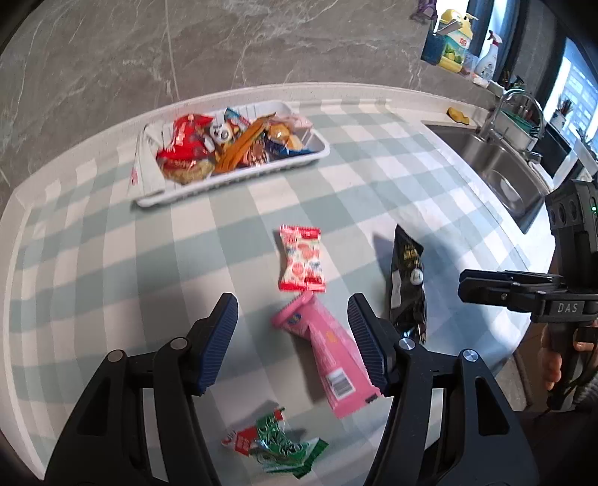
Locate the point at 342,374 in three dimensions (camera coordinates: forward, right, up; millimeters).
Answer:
(156, 38, -106)

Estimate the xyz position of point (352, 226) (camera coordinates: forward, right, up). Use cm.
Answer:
(28.7, 7.5, 1.6)

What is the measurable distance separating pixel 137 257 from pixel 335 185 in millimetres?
284

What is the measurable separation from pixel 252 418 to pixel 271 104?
0.499 m

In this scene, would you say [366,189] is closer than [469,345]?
No

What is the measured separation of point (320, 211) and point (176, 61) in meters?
0.364

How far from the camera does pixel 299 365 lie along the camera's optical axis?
0.191 meters

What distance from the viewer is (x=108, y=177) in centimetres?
30.6

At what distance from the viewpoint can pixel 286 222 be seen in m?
0.280

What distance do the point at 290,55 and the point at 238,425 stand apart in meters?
0.574

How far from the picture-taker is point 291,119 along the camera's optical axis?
338 millimetres

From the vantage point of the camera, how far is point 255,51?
322 mm

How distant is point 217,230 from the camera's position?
26.5cm

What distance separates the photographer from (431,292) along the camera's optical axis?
0.243 m

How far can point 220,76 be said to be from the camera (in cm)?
33.8

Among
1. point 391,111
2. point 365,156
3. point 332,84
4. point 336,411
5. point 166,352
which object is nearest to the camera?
point 166,352

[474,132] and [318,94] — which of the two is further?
[474,132]

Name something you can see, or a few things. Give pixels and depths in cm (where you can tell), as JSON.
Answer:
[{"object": "green-and-red wrapper", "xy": [276, 441]}, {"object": "white tray", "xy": [321, 148], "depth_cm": 33.2}, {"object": "red-and-white candy pack", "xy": [301, 260], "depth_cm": 23.5}, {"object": "pink pack", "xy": [328, 355], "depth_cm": 16.7}, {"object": "steel sink", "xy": [501, 167]}, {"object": "black pack", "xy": [407, 280], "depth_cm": 21.7}]
